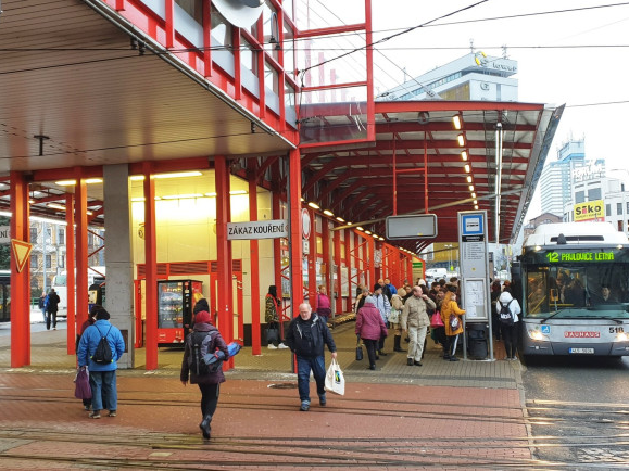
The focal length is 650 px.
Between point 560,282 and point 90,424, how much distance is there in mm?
9338

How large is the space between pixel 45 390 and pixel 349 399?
5638 mm

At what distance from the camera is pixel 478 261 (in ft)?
47.9

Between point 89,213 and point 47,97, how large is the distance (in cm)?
1411

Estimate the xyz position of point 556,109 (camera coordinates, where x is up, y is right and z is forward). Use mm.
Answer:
(2711, 5189, 13927)

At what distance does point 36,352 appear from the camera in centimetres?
1867

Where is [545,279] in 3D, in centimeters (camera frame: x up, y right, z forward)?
(-90, 476, 1337)

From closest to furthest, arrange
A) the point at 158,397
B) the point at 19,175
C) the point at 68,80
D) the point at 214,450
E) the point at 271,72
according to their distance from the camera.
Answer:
the point at 214,450, the point at 68,80, the point at 158,397, the point at 271,72, the point at 19,175

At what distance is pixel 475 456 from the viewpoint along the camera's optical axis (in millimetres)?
6891

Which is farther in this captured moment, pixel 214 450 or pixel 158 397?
pixel 158 397

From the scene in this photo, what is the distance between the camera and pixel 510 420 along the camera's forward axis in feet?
28.1

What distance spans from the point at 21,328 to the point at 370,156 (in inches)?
415

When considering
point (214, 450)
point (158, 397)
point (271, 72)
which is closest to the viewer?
point (214, 450)

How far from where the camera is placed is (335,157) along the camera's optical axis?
19.1m

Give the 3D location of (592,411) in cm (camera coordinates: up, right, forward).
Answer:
(-248, 391, 912)

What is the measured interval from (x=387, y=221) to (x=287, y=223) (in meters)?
3.88

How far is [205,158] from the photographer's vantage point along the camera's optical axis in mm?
14698

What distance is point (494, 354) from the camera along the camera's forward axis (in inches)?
618

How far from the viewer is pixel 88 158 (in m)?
14.3

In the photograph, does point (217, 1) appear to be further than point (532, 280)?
No

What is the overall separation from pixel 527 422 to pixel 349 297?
22.5 m

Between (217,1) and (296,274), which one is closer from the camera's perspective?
(217,1)

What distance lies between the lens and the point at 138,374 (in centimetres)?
1358
